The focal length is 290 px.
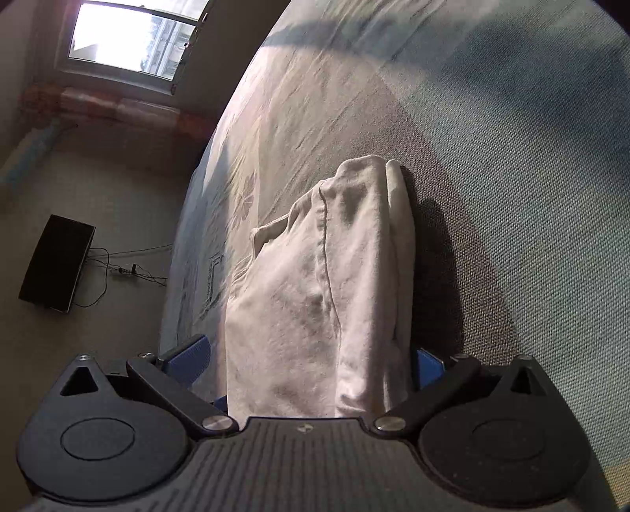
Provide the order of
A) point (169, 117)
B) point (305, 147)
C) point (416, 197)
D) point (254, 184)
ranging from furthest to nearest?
1. point (169, 117)
2. point (254, 184)
3. point (305, 147)
4. point (416, 197)

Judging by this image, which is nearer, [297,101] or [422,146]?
[422,146]

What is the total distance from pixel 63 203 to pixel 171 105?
126.3 centimetres

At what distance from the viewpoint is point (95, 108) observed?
1.852 m

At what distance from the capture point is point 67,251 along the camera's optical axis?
5.135 feet

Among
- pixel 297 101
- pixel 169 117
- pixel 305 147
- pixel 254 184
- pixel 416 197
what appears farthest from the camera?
pixel 169 117

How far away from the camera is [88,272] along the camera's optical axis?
169.5 cm

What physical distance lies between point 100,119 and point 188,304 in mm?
2543

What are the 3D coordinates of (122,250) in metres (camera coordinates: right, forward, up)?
(-1.374, 1.946, 0.122)

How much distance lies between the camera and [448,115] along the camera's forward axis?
0.132 meters

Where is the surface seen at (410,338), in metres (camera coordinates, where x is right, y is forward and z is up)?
(0.046, 0.117, -0.031)

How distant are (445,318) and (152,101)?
282.6 cm

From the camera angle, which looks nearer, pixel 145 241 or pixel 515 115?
pixel 515 115

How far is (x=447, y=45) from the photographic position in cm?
13.3

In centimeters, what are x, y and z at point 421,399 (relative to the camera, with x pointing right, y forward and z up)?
(3.0, 6.6, -3.4)

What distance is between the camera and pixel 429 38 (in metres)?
0.147

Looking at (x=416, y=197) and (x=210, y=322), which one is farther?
(x=210, y=322)

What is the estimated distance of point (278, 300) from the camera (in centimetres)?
20.0

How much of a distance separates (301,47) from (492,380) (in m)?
0.537

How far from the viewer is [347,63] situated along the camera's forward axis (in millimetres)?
246

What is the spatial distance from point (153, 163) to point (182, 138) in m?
0.374

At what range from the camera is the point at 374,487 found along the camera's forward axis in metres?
0.039

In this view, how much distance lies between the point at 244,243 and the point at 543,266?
0.349 metres
